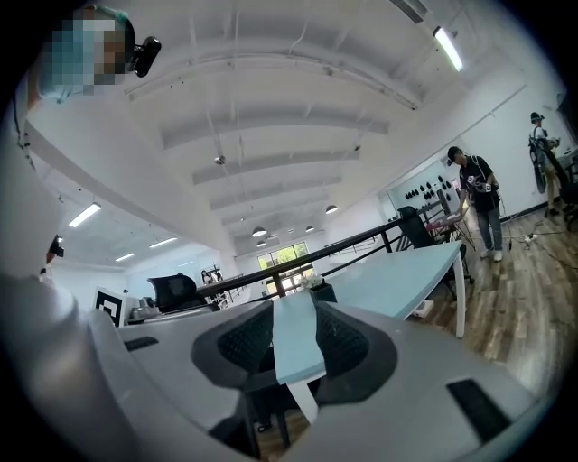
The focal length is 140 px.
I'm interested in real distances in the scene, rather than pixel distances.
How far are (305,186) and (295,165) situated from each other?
4.457 feet

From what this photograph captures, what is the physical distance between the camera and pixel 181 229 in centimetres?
253.3

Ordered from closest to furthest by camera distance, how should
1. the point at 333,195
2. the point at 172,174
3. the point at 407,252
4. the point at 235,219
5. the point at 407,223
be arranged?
the point at 407,252 → the point at 407,223 → the point at 172,174 → the point at 235,219 → the point at 333,195

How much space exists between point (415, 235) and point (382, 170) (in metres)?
4.11

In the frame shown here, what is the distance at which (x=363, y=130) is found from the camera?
3.17 m

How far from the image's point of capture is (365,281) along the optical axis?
2.666 feet

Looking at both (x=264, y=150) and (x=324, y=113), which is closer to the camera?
(x=324, y=113)

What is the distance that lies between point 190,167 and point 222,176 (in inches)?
36.48

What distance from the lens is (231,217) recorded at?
5789 mm

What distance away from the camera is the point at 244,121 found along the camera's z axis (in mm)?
2213

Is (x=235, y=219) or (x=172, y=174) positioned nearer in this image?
(x=172, y=174)

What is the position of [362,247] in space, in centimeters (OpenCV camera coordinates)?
(360.8, 75.3, 642.2)

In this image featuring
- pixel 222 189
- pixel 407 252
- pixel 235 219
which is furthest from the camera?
pixel 235 219

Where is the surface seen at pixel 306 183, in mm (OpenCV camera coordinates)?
(653, -2108, 5606)

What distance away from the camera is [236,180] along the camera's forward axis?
3996mm

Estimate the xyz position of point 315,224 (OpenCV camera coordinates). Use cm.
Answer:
(147.0, -52.1, 813.5)

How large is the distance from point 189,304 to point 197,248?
5.46m

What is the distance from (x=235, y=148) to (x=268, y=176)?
1672mm

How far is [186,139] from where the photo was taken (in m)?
1.92

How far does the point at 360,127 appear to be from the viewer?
305.0 cm

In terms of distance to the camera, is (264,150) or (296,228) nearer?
(264,150)

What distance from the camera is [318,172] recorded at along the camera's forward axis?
5.20m

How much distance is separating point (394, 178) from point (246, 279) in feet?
17.96
